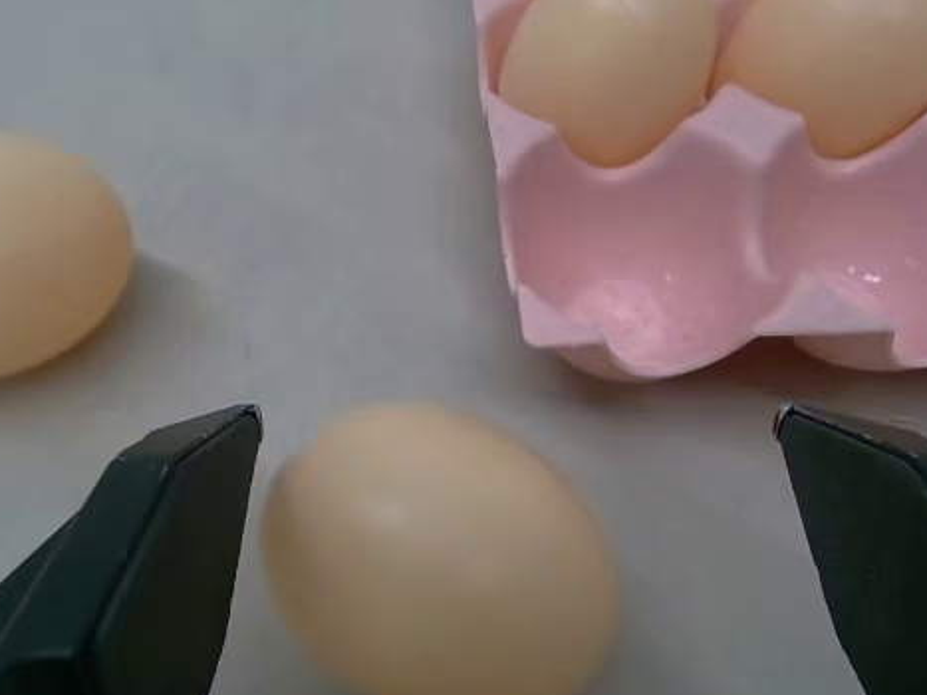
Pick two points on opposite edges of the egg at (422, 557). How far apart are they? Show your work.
Physical span ~ 4.8 cm
Edge pixels: (278, 474), (602, 660)
Span in the image = sqrt((602 - 278)**2 + (660 - 474)**2) = 374 px
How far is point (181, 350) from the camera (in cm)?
13.9
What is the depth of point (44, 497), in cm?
12.1
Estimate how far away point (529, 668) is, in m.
0.09
